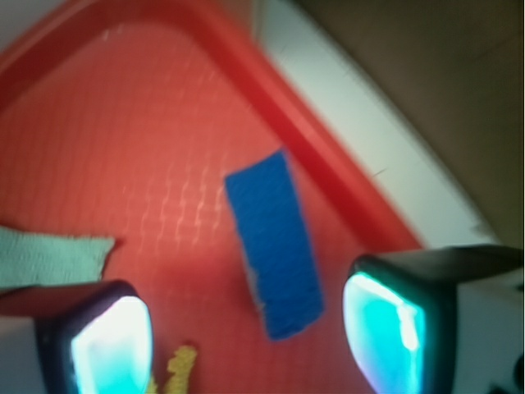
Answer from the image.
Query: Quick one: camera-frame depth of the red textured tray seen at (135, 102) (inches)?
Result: 5.2 inches.
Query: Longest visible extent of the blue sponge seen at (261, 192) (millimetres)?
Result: 79 millimetres.
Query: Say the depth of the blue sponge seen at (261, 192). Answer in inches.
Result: 5.0 inches.
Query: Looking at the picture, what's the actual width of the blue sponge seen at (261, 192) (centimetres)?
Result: 3.0 centimetres.
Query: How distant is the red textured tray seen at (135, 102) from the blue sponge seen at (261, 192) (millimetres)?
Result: 77 millimetres.
